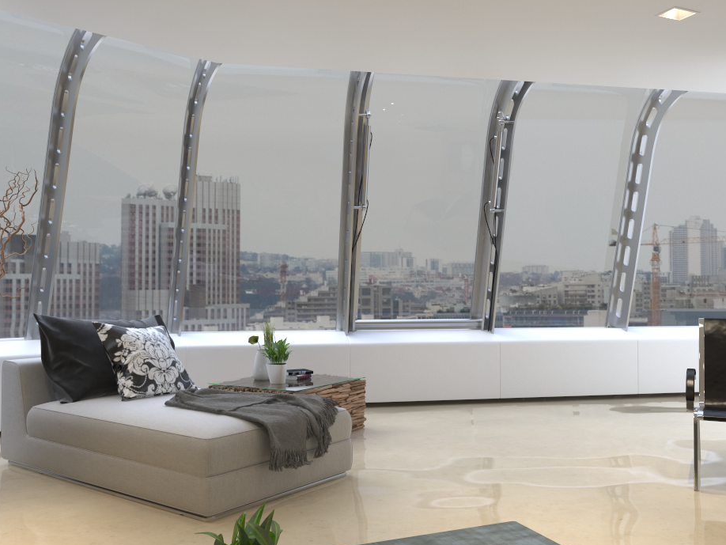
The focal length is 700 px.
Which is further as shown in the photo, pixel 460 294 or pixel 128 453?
pixel 460 294

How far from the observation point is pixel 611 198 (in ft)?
24.5

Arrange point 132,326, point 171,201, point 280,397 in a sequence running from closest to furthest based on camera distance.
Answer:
1. point 280,397
2. point 132,326
3. point 171,201

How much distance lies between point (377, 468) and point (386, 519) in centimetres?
100

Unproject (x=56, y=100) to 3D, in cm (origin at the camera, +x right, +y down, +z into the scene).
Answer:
(-249, -139, 574)

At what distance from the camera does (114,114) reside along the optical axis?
6099 millimetres

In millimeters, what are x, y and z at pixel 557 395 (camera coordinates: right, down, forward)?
(2010, 1264, 7196)

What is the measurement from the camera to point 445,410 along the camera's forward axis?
6677mm

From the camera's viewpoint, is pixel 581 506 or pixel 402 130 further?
pixel 402 130

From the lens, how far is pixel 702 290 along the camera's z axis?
26.1ft

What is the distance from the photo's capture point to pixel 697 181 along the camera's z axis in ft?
24.9

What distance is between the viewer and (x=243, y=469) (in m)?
3.64

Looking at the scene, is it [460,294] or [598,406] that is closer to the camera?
[598,406]

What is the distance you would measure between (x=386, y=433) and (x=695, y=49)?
3.72 metres

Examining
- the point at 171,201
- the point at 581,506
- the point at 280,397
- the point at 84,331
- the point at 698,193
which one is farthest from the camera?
the point at 698,193

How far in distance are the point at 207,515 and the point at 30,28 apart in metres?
3.94

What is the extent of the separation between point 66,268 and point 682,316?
6.56m

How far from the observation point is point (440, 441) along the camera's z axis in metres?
5.31

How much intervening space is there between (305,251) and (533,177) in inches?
97.9

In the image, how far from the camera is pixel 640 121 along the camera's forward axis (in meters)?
7.22

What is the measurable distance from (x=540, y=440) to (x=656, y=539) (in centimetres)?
214

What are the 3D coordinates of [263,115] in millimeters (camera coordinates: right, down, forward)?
(-938, -1480, 6648)

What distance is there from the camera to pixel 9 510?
3.69 metres
